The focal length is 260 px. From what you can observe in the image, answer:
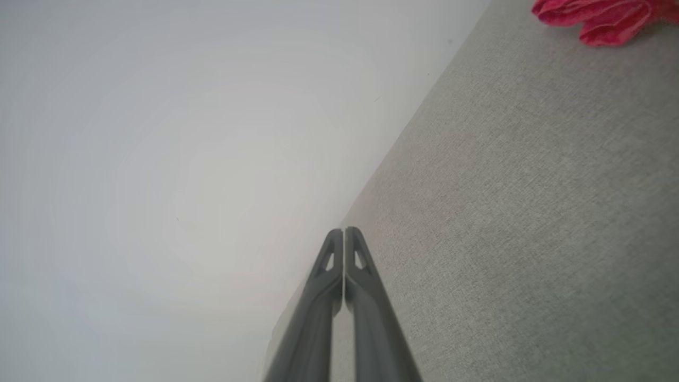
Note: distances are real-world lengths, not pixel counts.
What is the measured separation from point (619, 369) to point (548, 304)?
3.9 centimetres

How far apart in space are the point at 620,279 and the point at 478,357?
0.312 feet

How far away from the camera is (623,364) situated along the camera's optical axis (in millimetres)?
109

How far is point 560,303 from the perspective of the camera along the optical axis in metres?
0.139

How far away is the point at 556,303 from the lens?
0.141 meters

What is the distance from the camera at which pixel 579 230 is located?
14.2 centimetres

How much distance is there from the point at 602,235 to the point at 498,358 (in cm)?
9.4

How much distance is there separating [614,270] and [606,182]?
0.047m

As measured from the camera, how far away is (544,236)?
0.517ft

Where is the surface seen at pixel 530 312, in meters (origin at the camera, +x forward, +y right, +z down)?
(0.151, 0.113, 0.072)

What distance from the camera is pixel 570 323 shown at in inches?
5.20

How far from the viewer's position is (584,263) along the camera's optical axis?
0.135m

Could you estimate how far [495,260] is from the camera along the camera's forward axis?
0.594ft

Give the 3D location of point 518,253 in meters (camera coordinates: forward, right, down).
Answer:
(0.169, 0.117, 0.041)
